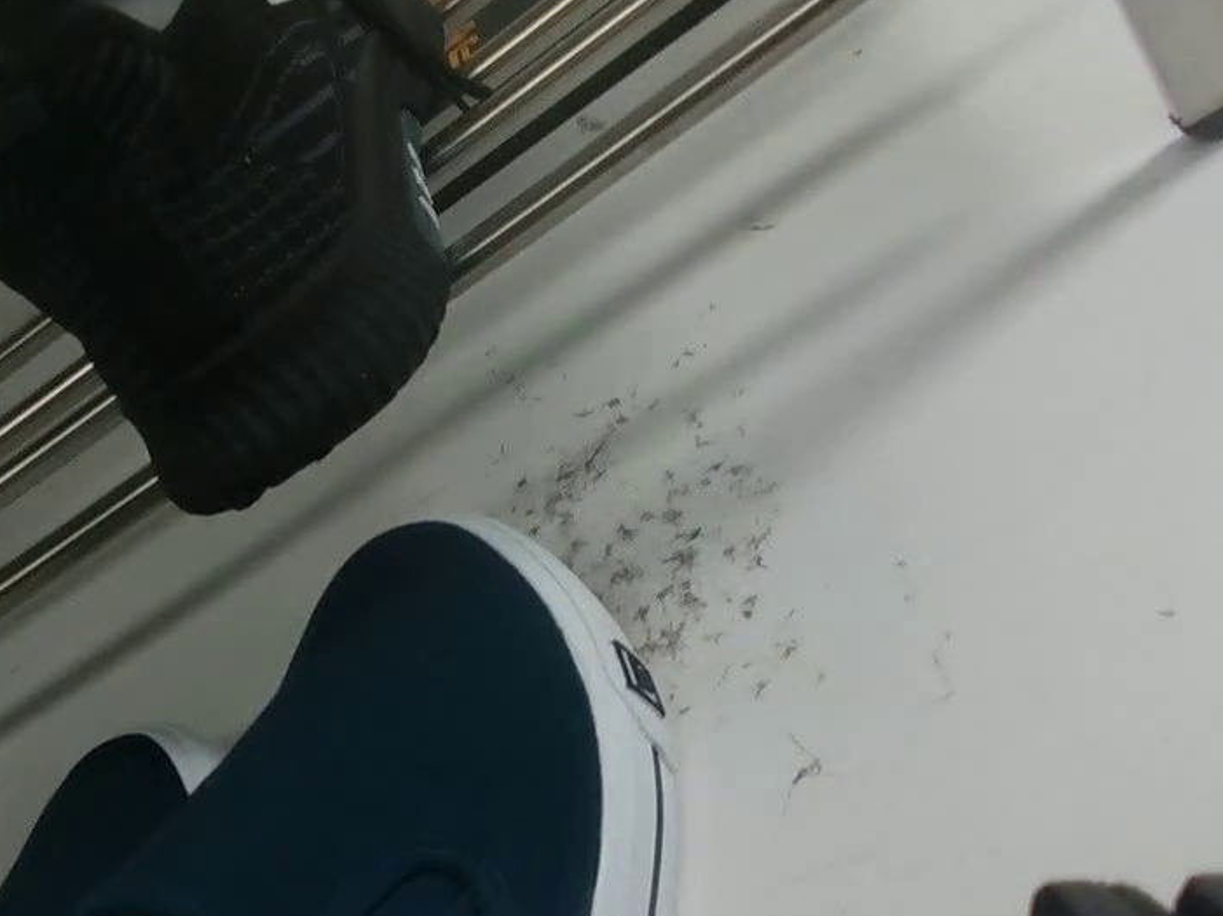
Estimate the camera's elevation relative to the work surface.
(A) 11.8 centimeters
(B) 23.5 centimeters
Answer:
B
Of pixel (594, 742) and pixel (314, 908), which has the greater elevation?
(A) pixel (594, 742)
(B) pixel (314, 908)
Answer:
B
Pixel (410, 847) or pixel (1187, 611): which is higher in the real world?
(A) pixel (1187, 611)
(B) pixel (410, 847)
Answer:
B
